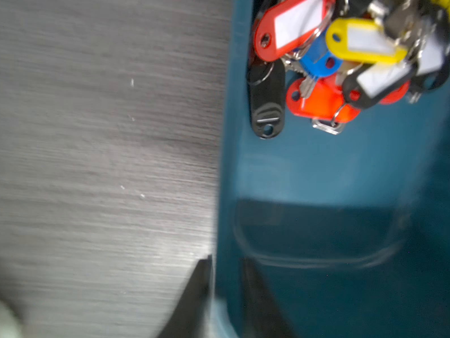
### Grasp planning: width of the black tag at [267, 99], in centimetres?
about 2.1 cm

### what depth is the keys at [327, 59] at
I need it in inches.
about 4.1 in

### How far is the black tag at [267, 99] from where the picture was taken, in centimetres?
about 10.9 cm

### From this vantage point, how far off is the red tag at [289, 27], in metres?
about 0.094 m

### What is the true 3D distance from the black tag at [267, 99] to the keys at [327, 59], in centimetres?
about 3.7 cm

